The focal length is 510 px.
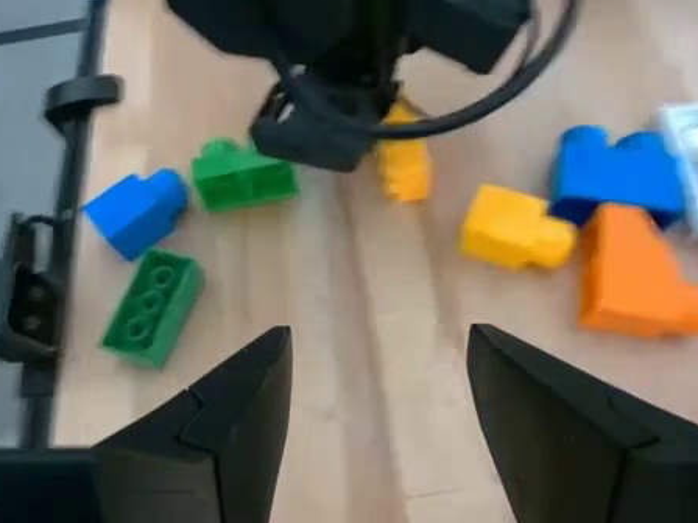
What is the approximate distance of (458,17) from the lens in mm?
227

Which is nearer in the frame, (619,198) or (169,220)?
(619,198)

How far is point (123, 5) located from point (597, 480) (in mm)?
500

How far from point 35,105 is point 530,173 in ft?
5.671

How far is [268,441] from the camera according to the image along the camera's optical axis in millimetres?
83

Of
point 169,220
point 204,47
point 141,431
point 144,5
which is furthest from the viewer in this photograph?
point 144,5

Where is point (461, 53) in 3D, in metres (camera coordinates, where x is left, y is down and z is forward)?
(-0.053, -0.099, 0.240)

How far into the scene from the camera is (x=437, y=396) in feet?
0.872

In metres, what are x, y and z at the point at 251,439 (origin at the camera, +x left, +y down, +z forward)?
(0.014, 0.026, 0.072)

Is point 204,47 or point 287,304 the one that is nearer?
point 287,304

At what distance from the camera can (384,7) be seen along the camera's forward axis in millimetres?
224

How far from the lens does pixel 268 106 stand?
0.787 feet

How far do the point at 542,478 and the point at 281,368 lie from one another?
1.77 inches

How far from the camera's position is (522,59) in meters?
0.351

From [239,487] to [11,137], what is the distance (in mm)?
1811

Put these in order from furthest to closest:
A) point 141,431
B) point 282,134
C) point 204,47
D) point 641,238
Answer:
point 204,47
point 641,238
point 282,134
point 141,431

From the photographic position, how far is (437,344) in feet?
0.912

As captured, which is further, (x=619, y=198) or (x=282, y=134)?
(x=619, y=198)

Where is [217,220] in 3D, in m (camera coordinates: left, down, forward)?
(0.086, -0.027, 0.324)

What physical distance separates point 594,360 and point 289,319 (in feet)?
0.544

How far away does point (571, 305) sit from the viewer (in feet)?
0.927

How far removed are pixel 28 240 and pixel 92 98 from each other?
134 millimetres

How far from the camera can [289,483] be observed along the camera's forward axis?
251 millimetres
